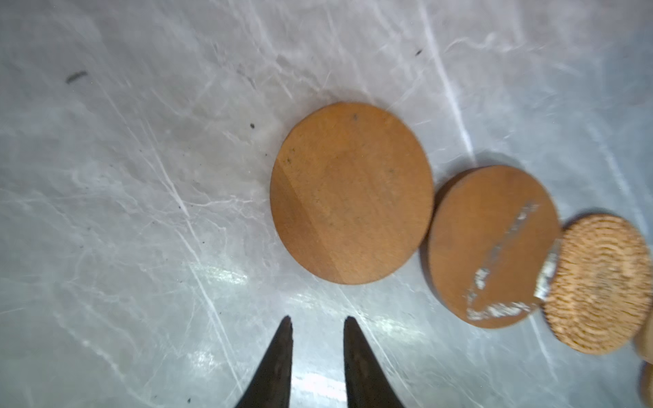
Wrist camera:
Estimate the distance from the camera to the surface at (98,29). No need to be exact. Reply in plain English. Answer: The surface at (98,29) is at a depth of 13 cm.
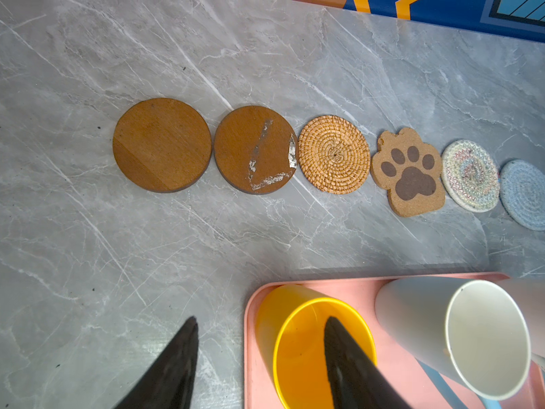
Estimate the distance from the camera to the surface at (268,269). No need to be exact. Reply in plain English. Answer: The surface at (268,269) is at a depth of 27 cm.
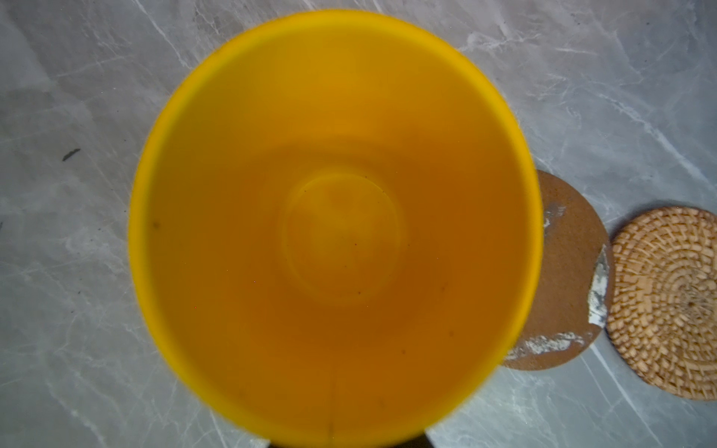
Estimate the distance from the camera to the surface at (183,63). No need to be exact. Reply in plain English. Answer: The surface at (183,63) is at a depth of 17 cm.
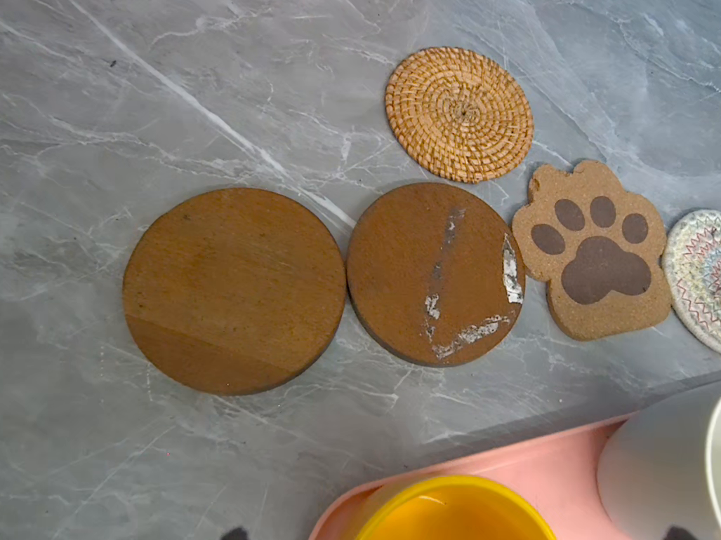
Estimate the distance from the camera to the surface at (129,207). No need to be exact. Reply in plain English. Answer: The surface at (129,207) is at a depth of 30 cm.
